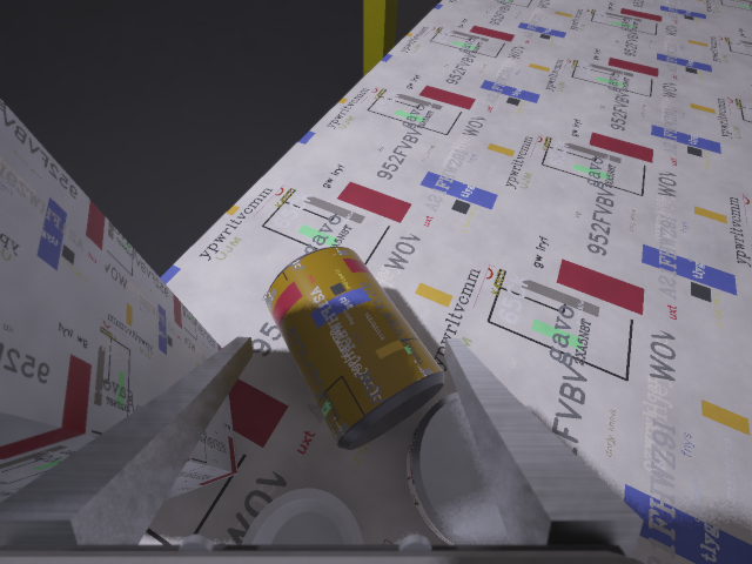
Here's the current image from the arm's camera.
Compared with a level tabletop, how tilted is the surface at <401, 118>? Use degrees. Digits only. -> 0
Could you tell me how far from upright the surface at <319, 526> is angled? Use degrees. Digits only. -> 90
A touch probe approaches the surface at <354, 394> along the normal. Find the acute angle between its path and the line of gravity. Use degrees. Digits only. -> 31
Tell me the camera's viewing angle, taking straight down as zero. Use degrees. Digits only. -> 33
